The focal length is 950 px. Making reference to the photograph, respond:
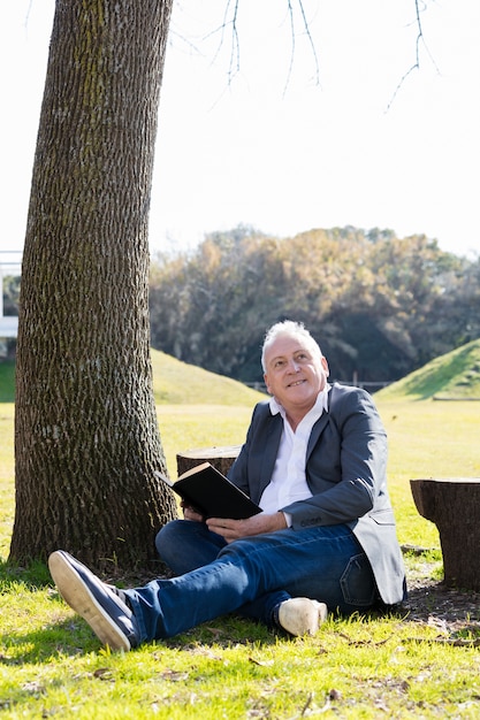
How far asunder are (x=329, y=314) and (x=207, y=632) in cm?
5184

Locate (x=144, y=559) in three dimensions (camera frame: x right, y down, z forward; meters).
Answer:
(-0.56, 1.18, 5.59)

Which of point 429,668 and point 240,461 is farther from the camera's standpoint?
point 240,461

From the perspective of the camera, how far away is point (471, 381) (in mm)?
41469

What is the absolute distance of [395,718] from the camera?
3.16m

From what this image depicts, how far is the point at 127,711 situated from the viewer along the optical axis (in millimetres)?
3088

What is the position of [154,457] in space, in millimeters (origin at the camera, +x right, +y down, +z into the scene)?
(-511, 584, 5691)

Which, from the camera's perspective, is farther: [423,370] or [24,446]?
[423,370]

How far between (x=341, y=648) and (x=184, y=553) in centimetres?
99

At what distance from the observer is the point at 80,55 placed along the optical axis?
5.59 metres

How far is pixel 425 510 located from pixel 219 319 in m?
52.2

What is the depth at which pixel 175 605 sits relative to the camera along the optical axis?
3949mm

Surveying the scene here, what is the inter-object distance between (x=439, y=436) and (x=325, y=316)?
3489 cm

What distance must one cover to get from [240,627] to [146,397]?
1804mm

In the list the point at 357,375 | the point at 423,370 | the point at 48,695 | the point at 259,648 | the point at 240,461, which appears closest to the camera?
the point at 48,695

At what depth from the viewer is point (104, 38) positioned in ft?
18.3

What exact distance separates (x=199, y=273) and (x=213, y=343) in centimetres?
530

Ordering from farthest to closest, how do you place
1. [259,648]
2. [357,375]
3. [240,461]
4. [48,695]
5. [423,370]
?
[357,375] → [423,370] → [240,461] → [259,648] → [48,695]

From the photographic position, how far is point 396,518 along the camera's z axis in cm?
920

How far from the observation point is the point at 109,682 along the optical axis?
3.46m

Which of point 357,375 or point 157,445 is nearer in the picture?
point 157,445

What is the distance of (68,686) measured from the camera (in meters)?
3.40

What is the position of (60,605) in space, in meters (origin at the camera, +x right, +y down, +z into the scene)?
(-0.93, 1.27, 4.91)
